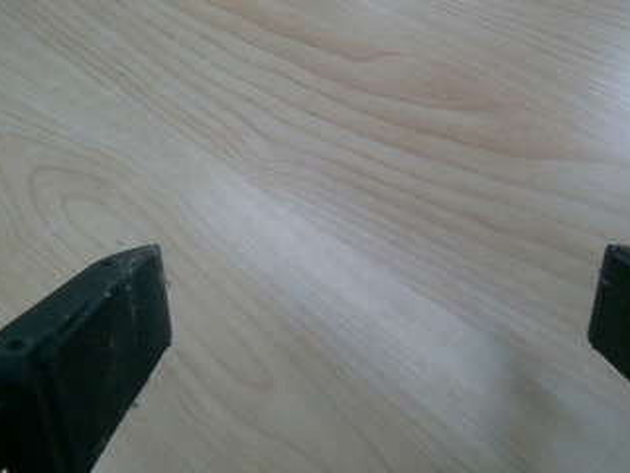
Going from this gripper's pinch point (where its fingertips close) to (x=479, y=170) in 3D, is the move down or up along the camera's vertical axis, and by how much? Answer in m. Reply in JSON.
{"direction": "up", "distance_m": 0.029}

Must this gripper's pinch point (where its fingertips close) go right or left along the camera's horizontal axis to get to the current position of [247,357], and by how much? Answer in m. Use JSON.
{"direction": "left", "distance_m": 0.036}

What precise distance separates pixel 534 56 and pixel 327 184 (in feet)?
0.34

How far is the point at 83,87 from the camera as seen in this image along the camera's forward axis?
0.19 m

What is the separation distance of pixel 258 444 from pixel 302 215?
70 mm

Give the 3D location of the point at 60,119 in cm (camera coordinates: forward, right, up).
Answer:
(18.3, -10.5, 4.8)

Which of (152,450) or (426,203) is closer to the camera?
(152,450)

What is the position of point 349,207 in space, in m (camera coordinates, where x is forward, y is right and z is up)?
(0.144, 0.012, 0.010)

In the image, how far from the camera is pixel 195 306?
0.439 feet

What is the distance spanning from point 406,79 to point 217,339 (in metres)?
0.12

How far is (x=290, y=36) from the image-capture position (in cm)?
19.2

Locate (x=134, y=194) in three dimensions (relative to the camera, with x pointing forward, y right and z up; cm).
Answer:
(15.9, -6.5, 1.5)

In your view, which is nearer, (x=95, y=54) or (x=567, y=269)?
(x=567, y=269)

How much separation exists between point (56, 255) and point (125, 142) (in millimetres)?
50

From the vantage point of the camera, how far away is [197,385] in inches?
4.81

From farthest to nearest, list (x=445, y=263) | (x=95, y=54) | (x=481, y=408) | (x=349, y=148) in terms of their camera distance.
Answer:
1. (x=95, y=54)
2. (x=349, y=148)
3. (x=445, y=263)
4. (x=481, y=408)

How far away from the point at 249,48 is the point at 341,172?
8.2cm

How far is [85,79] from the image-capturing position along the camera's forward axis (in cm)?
19.3

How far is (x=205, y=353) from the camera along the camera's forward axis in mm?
126

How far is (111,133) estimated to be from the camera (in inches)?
6.91

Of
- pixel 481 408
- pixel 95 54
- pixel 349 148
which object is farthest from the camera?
pixel 95 54

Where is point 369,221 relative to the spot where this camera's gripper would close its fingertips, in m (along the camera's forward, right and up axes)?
(0.029, 0.002, 0.011)

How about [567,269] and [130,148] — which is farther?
[130,148]

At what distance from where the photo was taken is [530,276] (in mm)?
124

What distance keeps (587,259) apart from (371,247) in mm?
66

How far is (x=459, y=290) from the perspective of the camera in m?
0.12

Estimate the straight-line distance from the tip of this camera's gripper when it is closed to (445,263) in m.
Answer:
0.03
